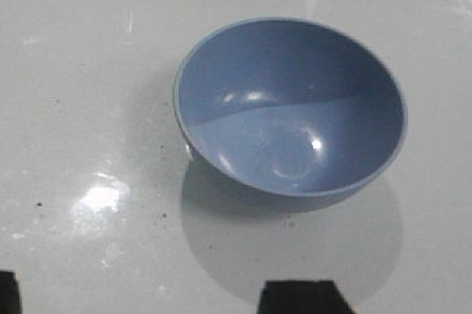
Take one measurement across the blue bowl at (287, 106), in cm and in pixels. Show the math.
Actual span ≈ 13.3 cm
Opposite edges: (192, 51), (387, 164)
Span in pixels = √((387 - 192)² + (164 - 51)²) = 225 px
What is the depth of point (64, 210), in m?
0.39
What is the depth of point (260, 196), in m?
0.34
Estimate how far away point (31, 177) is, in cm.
40.6
